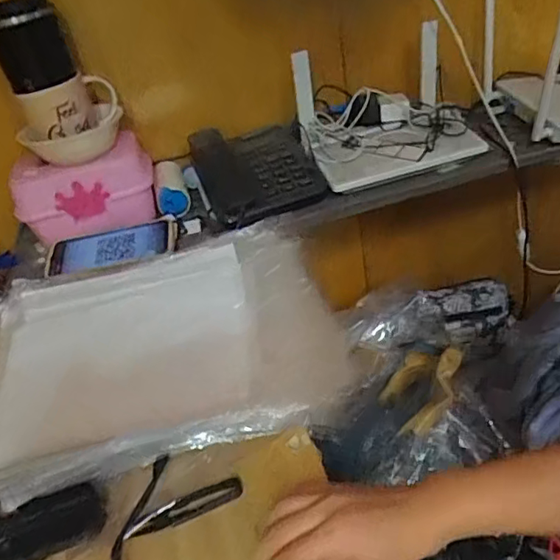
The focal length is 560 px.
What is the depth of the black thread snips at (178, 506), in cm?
48.7
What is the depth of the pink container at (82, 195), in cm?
74.8
